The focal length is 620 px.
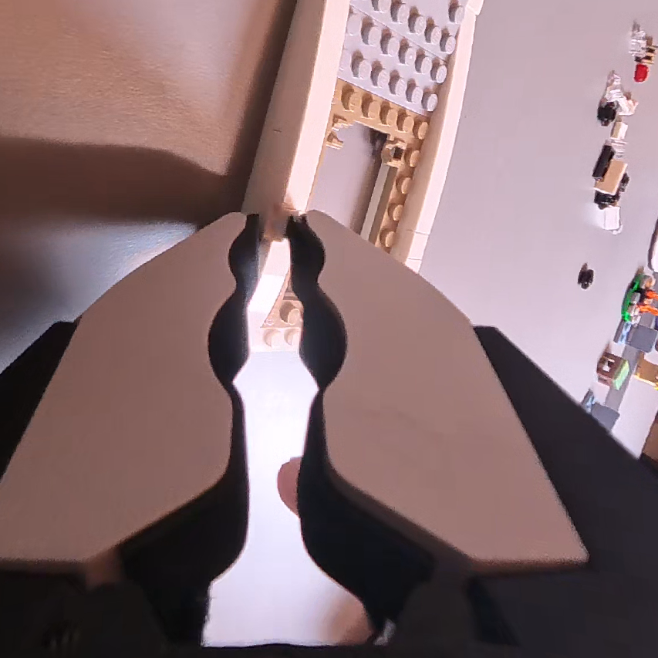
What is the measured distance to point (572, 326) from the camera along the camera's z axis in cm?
35.6

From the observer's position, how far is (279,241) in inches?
5.61

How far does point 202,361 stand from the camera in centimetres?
8.8

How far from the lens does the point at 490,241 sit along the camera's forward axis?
0.247 metres

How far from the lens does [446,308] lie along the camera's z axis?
102 millimetres

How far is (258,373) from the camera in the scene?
0.574 feet

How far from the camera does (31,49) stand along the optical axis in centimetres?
9.7

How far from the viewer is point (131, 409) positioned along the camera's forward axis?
0.264ft
